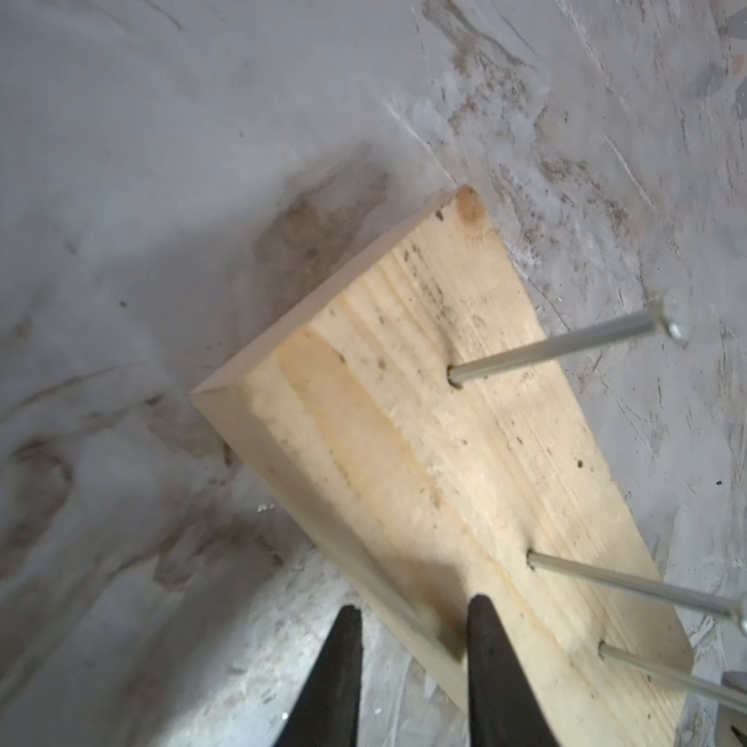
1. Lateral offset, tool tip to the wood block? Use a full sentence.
For the fingers to line up with the wood block, the hand should shift 6 mm to the right.
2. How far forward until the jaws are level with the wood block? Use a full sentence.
The fingertips would come level with the wood block after a forward move of 10 mm.
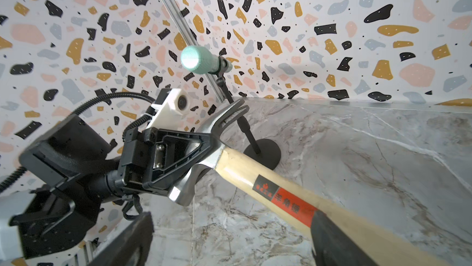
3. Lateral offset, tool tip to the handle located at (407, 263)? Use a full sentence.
For the fingers to line up with the handle located at (407, 263), the hand should shift 103 mm to the right.
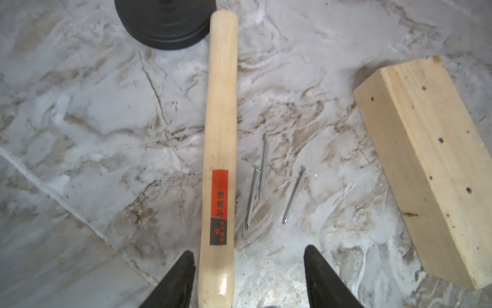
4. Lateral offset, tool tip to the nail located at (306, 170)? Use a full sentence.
For the fingers to line up with the nail located at (306, 170), the hand should shift 66 mm to the right.
